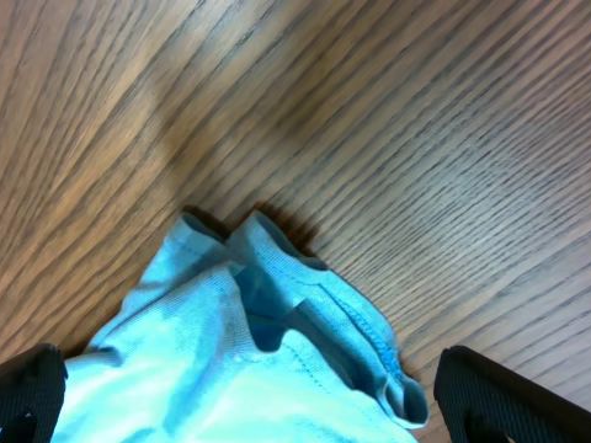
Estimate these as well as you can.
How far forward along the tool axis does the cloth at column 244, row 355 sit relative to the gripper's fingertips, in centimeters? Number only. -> 5.3
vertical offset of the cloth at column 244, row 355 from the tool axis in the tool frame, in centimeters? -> down 4.6
